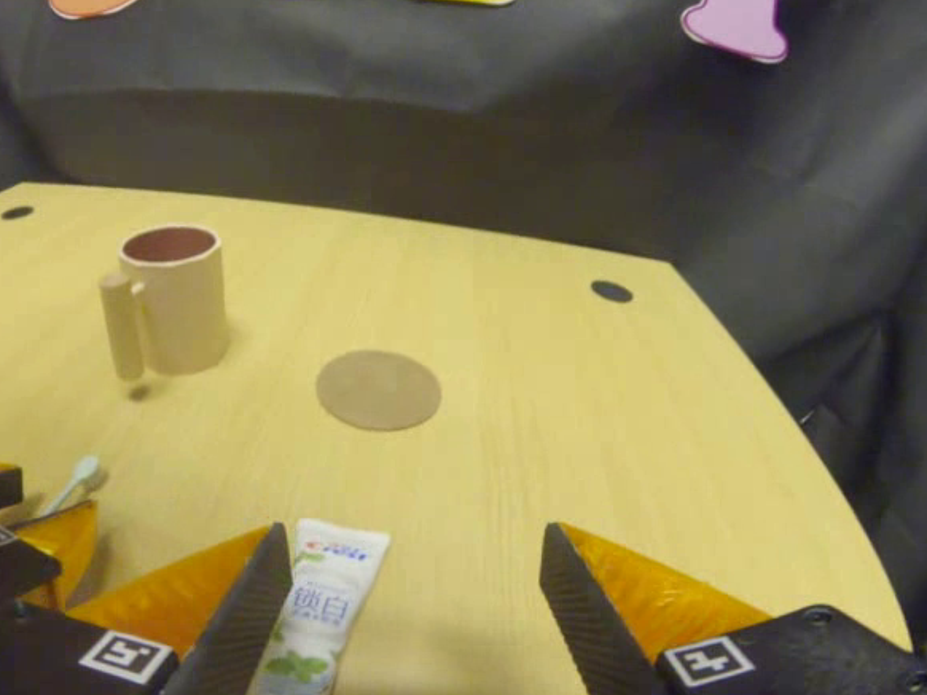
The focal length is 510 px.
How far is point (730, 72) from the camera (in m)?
0.512
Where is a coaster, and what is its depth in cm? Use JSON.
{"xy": [376, 386], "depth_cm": 35.8}
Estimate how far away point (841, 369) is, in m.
0.674
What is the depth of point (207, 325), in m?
0.334
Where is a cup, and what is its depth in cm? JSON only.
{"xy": [163, 290], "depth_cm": 29.8}
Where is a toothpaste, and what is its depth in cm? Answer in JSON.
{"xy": [340, 553], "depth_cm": 22.0}
